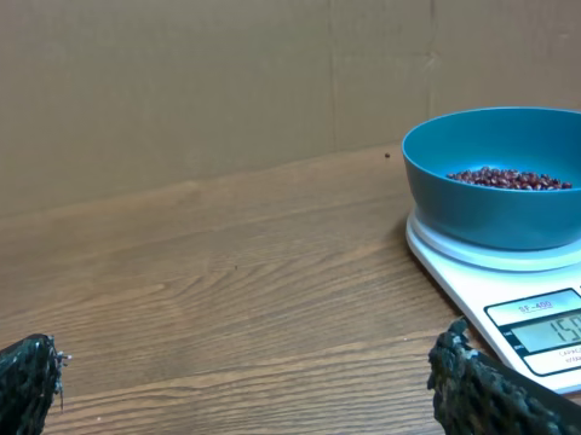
I want to know the distance between the gripper fingertips and the white scale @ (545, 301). Reply in plain English. Answer: Measured at the fingertips, my distance to the white scale is 276 mm.
I want to know the distance between the gripper fingertips and the display @ (567, 330). Reply in plain English. Answer: Measured at the fingertips, my distance to the display @ (567, 330) is 268 mm.
I want to know the distance between the gripper fingertips and the bright blue bowl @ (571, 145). Reply in plain English. Answer: Measured at the fingertips, my distance to the bright blue bowl is 392 mm.
